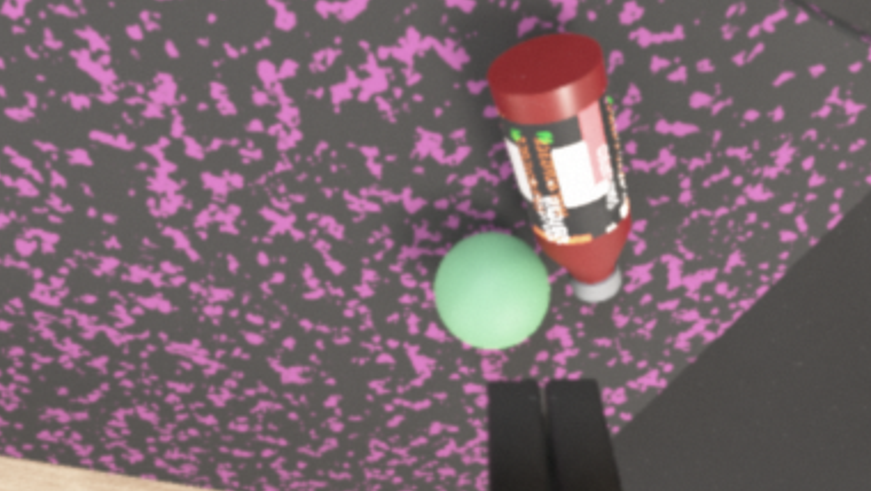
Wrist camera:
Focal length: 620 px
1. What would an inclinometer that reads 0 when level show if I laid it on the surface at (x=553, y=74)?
90 deg.
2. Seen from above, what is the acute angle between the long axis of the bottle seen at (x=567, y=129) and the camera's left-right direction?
72 deg.
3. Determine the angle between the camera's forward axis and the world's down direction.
43 deg.
